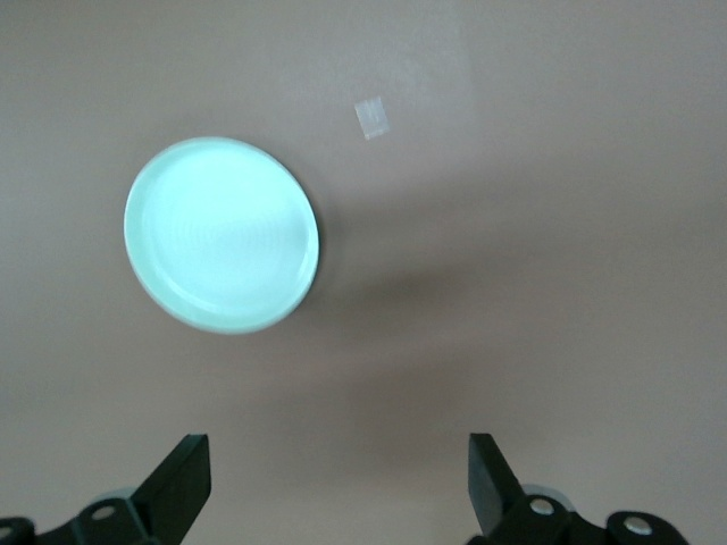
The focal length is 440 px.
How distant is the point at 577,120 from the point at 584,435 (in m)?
0.338

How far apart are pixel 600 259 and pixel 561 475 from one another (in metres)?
0.260

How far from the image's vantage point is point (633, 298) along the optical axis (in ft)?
1.447

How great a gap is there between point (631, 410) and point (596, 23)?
390mm

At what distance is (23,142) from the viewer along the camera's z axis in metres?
0.410

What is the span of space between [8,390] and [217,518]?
11.13 inches

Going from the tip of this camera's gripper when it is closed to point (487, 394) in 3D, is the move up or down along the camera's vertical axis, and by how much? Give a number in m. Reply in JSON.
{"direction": "down", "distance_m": 0.065}

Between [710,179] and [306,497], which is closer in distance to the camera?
[710,179]

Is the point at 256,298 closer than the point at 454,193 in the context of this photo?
No

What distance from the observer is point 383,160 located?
40.7 centimetres

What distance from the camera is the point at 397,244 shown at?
0.431 m

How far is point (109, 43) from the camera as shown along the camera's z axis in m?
0.383

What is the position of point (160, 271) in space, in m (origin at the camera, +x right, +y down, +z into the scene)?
(-0.208, -0.006, 0.442)

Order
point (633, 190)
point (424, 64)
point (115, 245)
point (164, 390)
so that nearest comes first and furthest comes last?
point (424, 64) → point (633, 190) → point (115, 245) → point (164, 390)

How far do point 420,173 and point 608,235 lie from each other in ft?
0.631

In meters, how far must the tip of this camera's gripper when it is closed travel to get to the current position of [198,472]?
0.050

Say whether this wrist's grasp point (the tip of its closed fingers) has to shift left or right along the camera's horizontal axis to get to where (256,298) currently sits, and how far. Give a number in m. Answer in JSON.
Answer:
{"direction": "left", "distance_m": 0.103}

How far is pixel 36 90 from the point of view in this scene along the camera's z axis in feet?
1.300

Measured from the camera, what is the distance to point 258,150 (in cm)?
40.4

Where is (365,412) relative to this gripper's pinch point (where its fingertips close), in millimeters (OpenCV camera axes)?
(8, 88, 325)

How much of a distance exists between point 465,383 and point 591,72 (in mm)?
321

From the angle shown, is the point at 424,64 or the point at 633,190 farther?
the point at 633,190

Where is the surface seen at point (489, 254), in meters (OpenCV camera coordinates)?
(0.120, -0.022, 0.432)

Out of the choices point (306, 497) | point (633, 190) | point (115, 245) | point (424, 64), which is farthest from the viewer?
point (306, 497)

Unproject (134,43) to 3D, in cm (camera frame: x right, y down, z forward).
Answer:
(-20.4, -20.5, 38.2)

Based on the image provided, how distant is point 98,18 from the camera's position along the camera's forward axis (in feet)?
1.237

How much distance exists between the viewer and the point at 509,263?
1.424ft
